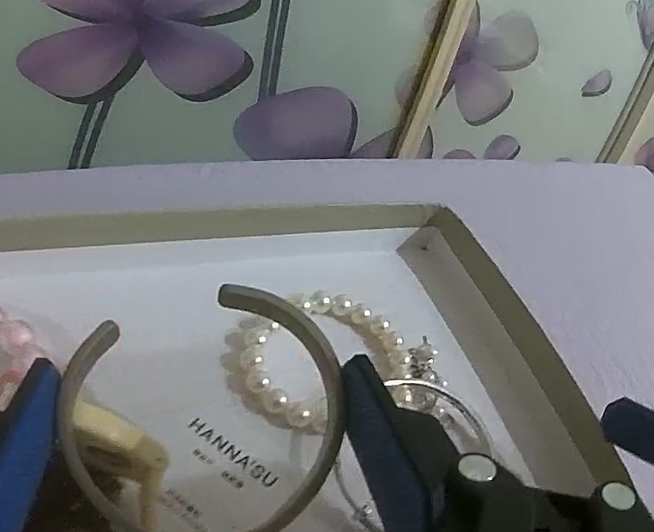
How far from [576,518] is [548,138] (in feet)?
3.852

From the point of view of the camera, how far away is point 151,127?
0.607 metres

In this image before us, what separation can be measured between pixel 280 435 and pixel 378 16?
0.606 meters

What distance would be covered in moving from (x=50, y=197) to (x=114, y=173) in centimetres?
3.8

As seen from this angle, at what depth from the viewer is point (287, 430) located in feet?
0.589

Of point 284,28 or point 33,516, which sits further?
point 284,28

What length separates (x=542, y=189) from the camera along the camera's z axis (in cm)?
39.8

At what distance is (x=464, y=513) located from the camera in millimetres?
75

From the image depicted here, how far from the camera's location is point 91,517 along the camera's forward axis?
0.129 m

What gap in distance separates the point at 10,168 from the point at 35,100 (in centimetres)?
10.3

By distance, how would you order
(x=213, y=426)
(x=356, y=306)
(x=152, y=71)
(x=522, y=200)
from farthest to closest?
1. (x=152, y=71)
2. (x=522, y=200)
3. (x=356, y=306)
4. (x=213, y=426)

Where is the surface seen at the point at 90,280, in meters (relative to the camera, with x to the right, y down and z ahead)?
(-0.093, 0.006, 0.192)

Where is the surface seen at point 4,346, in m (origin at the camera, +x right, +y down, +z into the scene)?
(-0.110, 0.030, 0.155)

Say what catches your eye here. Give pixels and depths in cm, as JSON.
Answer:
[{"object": "box", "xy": [138, 269], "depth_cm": 20.4}]

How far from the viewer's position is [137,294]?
0.197 metres

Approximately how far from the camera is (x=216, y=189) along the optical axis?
26.8 cm

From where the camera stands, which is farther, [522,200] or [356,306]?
[522,200]

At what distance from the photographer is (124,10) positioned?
1.581 feet
